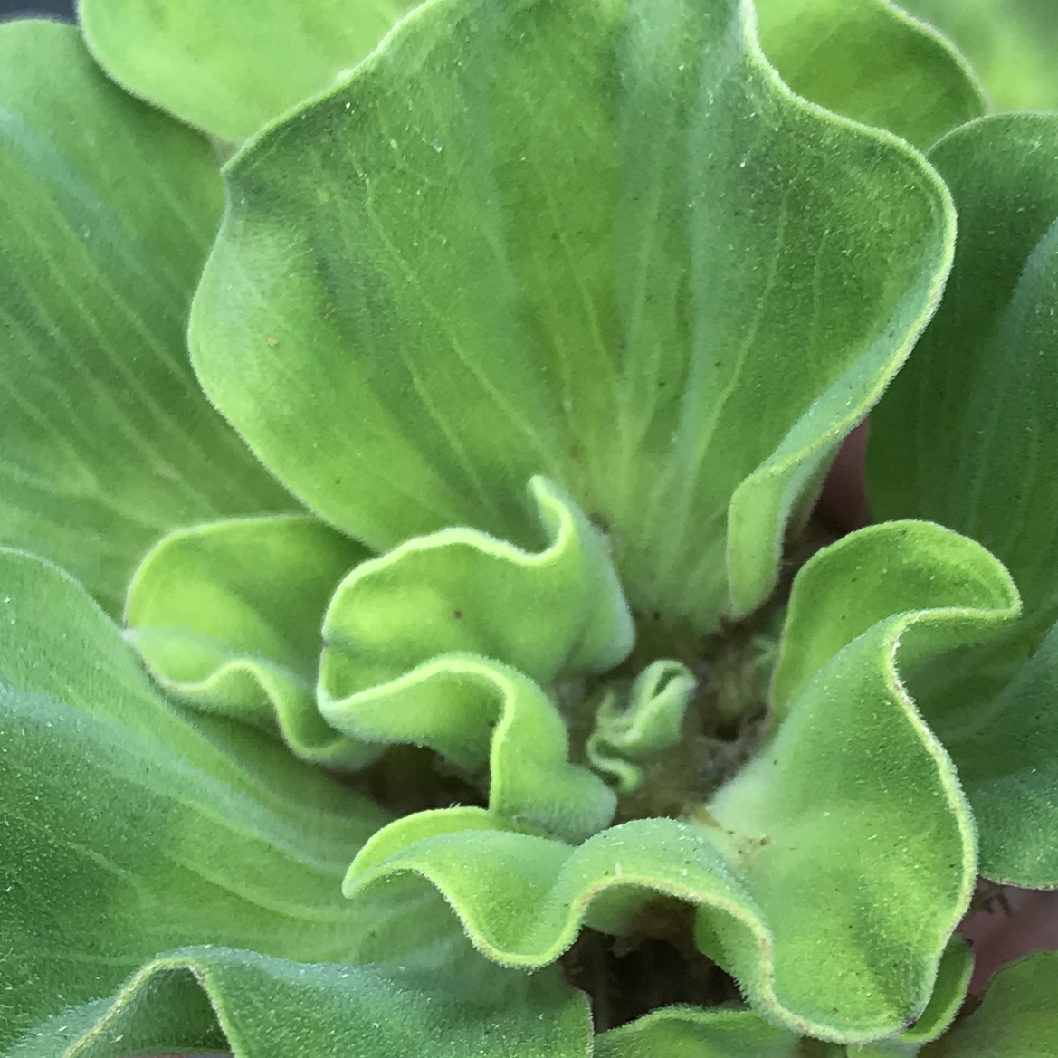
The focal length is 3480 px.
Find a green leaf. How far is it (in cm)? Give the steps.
Pixel: (568, 280)
Endpoints: (202, 285), (941, 280)
Apparent size = sqrt((941 - 202)^2 + (285 - 280)^2) = 739 px
True size ≈ 3.0 cm
Depth = focal length * true size / apparent size = 3480 * 3.0 / 739 = 14.1 cm
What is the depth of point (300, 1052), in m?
0.126
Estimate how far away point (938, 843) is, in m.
0.125
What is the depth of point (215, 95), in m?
0.150
